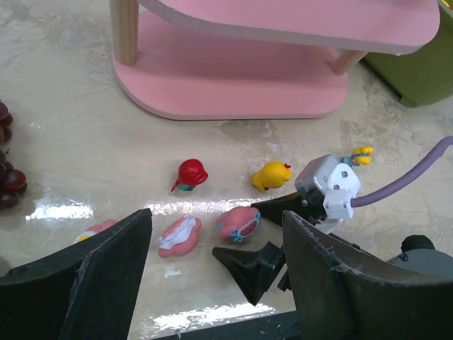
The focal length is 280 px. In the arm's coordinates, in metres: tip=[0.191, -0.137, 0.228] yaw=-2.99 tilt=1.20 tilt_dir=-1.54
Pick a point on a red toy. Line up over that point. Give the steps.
Red toy: pixel (192, 175)
Going straight down, the gripper lands at: (176, 242)
Offset right in the picture ≈ 0.015 m
Offset up in the picture ≈ 0.081 m
Picture right, in the arm's axes = (cos(yaw), sin(yaw)) = (cos(-2.99), sin(-2.99)) = (-0.989, -0.151)
Picture up, in the arm's axes = (-sin(yaw), cos(yaw)) = (0.151, -0.989)
Move = offset right × picture right + offset up × picture up = 0.015 × (-0.989, -0.151) + 0.081 × (0.151, -0.989) = (-0.003, -0.082) m
Goal = tip + move = (0.191, -0.137) + (-0.003, -0.082) = (0.188, -0.219) m
Length of the move = √((-0.003)² + (-0.082)²) = 0.082 m
Already lined up (within 0.02 m)? 0.082 ≥ 0.02, so no
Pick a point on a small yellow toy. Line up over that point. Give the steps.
Small yellow toy: pixel (274, 173)
Going straight down, the gripper lands at: (176, 242)
Offset right in the picture ≈ 0.123 m
Offset up in the picture ≈ 0.092 m
Picture right, in the arm's axes = (cos(yaw), sin(yaw)) = (cos(-2.99), sin(-2.99)) = (-0.989, -0.151)
Picture up, in the arm's axes = (-sin(yaw), cos(yaw)) = (0.151, -0.989)
Move = offset right × picture right + offset up × picture up = 0.123 × (-0.989, -0.151) + 0.092 × (0.151, -0.989) = (-0.108, -0.110) m
Goal = tip + move = (0.191, -0.137) + (-0.108, -0.110) = (0.083, -0.247) m
Length of the move = √((-0.108)² + (-0.110)²) = 0.154 m
Already lined up (within 0.02 m)? 0.154 ≥ 0.02, so no
